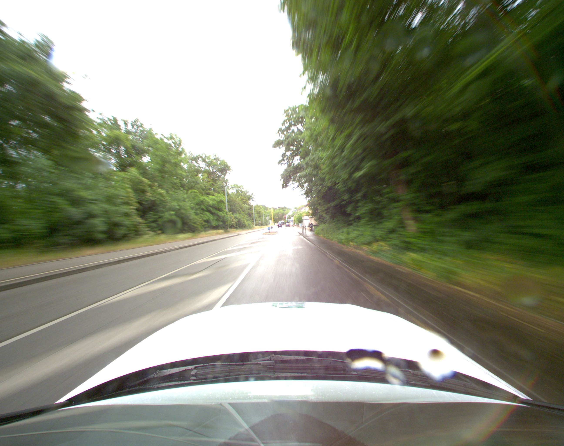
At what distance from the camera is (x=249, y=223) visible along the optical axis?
6251cm

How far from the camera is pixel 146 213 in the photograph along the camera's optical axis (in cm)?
1970

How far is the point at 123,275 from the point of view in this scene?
6592mm

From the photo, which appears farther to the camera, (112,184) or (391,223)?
(112,184)

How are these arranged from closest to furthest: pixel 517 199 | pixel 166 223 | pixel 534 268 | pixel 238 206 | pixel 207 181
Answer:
pixel 534 268
pixel 517 199
pixel 166 223
pixel 207 181
pixel 238 206

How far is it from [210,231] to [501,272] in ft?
96.7

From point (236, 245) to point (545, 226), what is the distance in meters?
14.7

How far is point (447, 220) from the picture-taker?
6485mm

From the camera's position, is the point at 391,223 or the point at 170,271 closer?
the point at 170,271

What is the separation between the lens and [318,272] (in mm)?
6659

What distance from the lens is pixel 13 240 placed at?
29.3 feet

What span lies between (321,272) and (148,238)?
14934 mm

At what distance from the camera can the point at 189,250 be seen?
12844 mm

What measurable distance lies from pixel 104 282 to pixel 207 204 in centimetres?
2955

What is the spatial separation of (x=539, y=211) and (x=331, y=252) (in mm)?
6728

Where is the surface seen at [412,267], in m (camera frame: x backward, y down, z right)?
(-5.65, 1.21, 3.38)

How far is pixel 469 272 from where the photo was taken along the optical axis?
13.4 ft

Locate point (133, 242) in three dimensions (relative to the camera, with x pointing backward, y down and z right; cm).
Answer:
(-1454, 143, -1050)

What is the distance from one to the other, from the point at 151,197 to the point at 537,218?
22.8m

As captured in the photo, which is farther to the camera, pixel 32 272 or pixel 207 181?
pixel 207 181

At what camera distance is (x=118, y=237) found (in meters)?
14.6

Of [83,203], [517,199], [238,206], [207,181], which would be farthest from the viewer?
[238,206]

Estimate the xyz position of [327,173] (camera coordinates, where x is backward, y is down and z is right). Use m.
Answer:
(-10.79, -2.41, 2.12)
